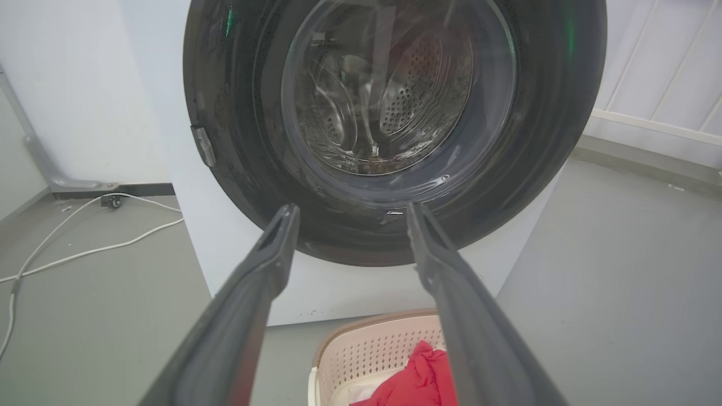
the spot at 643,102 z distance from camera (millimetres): 1360
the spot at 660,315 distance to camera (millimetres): 673
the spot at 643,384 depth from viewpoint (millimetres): 531
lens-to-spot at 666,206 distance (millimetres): 1108
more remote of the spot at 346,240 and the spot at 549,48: spot at 346,240
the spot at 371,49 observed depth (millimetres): 365
